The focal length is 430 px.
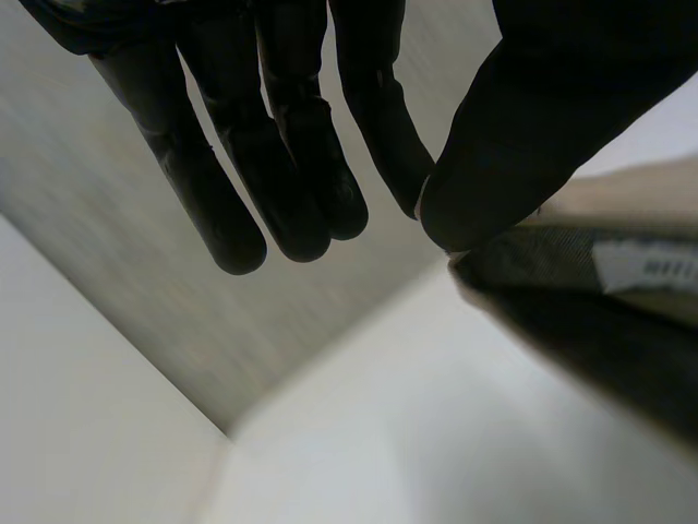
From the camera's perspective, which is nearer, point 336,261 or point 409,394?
point 409,394

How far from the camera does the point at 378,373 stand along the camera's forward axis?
424 millimetres

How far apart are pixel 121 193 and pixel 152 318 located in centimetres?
18.4

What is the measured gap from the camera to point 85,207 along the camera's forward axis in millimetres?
580

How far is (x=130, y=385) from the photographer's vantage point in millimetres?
577

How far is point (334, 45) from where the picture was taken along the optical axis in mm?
569

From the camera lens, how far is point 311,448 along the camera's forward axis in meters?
0.403

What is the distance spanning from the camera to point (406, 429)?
331 millimetres

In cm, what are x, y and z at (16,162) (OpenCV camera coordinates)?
(-43.6, -13.5, 55.5)

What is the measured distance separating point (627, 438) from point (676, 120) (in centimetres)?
37.7

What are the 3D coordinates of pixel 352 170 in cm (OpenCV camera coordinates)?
(0.4, -13.6, 61.5)

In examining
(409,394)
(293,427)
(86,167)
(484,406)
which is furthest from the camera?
(86,167)

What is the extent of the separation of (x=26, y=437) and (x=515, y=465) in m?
0.452

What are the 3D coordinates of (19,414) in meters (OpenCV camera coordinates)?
(-0.333, 0.150, 0.427)

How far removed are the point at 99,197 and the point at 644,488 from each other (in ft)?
2.106

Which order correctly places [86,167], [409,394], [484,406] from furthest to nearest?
[86,167]
[409,394]
[484,406]

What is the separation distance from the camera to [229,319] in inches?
25.43

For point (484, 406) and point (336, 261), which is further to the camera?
point (336, 261)

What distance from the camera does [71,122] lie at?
21.68 inches

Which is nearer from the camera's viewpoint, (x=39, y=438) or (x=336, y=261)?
(x=39, y=438)

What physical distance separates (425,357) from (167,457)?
0.371 m

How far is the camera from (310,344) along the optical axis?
2.203 ft
